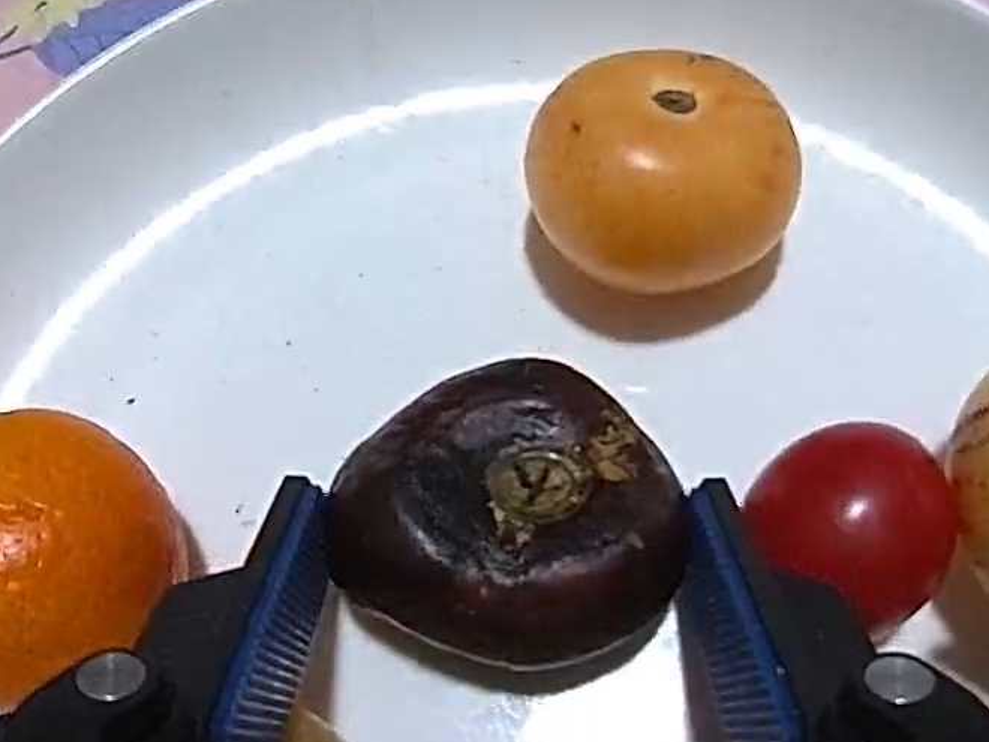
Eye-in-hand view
> If a tool sweeps the dark purple fruit at column 510, row 523 leftward in the camera image, does the dark purple fruit at column 510, row 523 get closer to the large orange at column 35, row 544?
(a) yes (b) no
(a)
> Scanning the image from left to right, is the dark purple fruit at column 510, row 523 passed before the large orange at column 35, row 544?
(a) yes (b) no
(b)
